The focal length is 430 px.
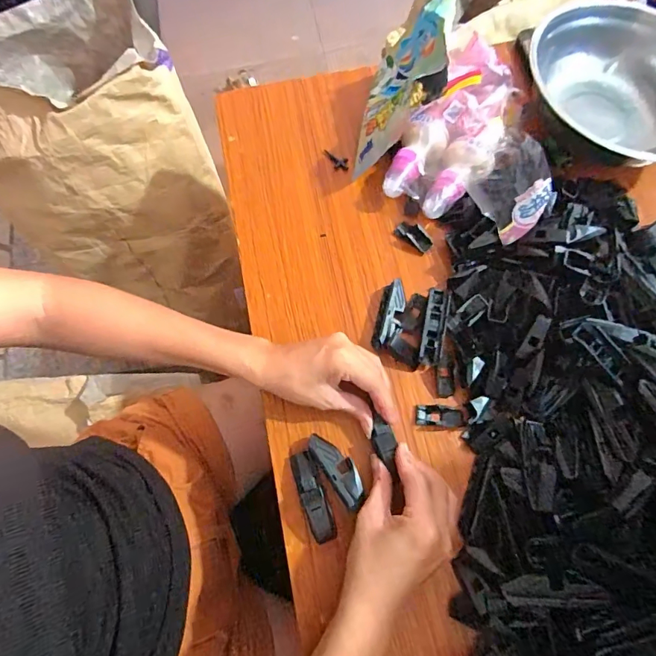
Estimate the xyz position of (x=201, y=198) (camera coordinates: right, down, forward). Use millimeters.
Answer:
(-213, -218, 730)

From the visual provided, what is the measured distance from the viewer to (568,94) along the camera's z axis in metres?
0.482

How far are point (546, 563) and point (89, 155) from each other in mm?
704

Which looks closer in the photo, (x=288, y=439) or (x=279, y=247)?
(x=288, y=439)

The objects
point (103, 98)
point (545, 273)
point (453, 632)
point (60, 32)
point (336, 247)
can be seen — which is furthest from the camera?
point (60, 32)

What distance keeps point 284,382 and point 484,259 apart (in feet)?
0.736

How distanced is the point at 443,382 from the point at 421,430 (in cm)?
4.9

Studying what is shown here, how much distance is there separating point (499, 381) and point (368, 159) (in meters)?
0.259

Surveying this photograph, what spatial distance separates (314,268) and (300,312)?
5.1 cm

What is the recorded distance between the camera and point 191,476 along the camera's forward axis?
48.8 centimetres

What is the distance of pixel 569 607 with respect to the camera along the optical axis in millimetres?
306

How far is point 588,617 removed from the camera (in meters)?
0.301

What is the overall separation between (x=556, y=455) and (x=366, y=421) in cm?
15.2

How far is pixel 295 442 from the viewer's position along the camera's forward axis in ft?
1.287

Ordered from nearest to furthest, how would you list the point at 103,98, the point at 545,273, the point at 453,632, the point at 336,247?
the point at 453,632 < the point at 545,273 < the point at 336,247 < the point at 103,98

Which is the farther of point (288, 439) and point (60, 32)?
point (60, 32)

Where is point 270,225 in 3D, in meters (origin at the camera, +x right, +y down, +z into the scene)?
(-0.063, -0.111, 0.469)

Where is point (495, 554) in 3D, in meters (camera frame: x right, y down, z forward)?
(0.129, 0.174, 0.333)

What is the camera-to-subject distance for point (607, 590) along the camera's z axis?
30.6 cm

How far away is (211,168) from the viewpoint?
28.35 inches

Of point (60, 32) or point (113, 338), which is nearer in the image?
point (113, 338)

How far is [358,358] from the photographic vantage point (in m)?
0.355

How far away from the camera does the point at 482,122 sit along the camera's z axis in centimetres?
43.1
